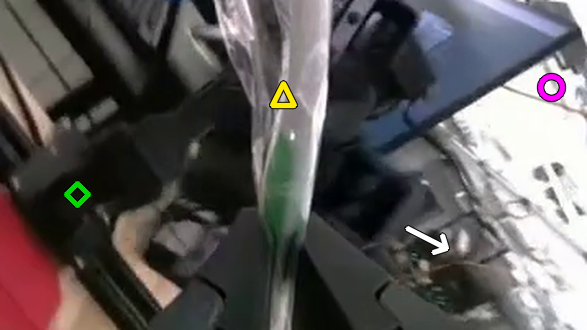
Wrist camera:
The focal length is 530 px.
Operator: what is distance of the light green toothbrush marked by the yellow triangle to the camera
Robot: 9.2 cm.
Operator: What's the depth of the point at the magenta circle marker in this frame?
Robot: 424.4 cm.
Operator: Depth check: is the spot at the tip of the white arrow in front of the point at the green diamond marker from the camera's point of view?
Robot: No.
